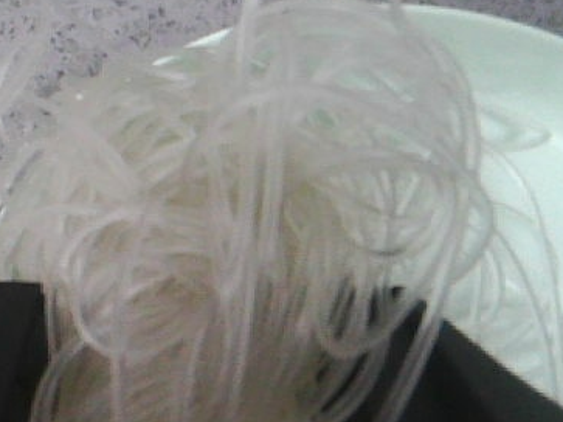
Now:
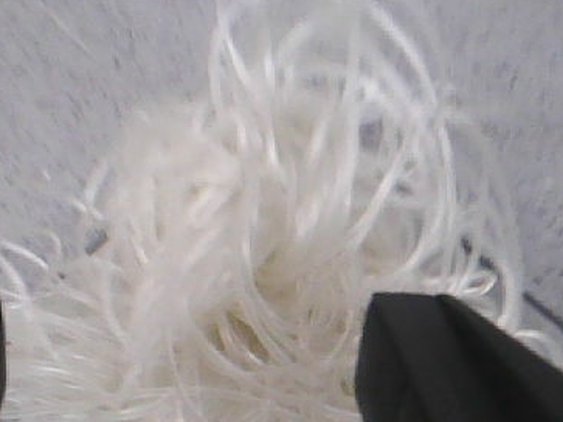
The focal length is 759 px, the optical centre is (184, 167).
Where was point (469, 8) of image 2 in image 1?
out of view
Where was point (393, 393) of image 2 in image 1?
on the gripper
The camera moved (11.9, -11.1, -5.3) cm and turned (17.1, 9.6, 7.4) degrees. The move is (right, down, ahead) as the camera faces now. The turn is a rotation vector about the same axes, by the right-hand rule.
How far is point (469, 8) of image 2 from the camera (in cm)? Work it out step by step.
Match in image 1: out of view, so can't triangulate
Depth ≈ 33.2 cm
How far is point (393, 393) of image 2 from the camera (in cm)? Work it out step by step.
Match in image 1: it moves with the camera, so can't triangulate
Depth ≈ 9.7 cm
